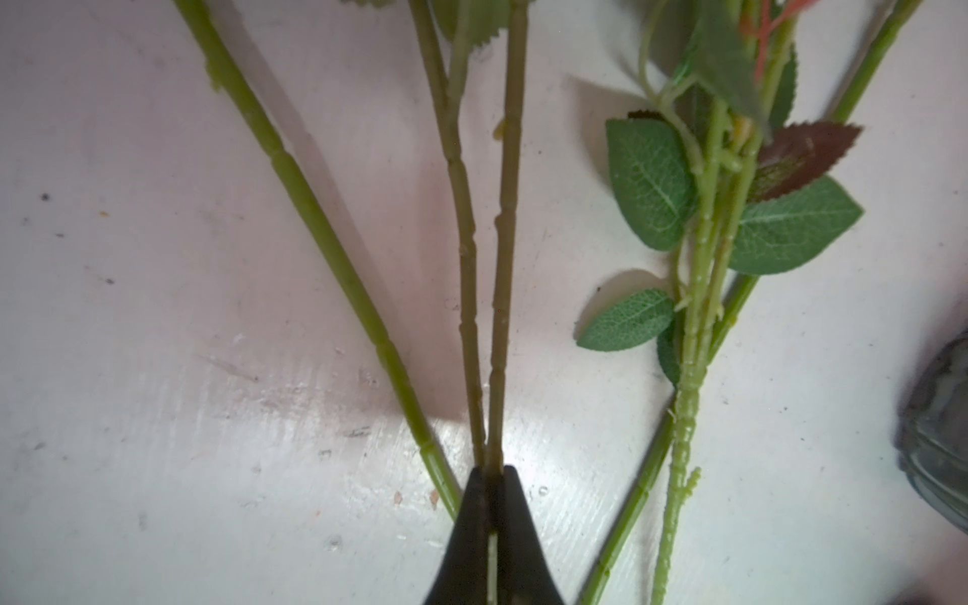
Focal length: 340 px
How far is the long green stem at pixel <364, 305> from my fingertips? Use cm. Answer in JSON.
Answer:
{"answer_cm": 5.9}
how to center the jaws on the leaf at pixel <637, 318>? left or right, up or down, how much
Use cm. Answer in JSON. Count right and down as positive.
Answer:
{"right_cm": 5.0, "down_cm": -3.1}
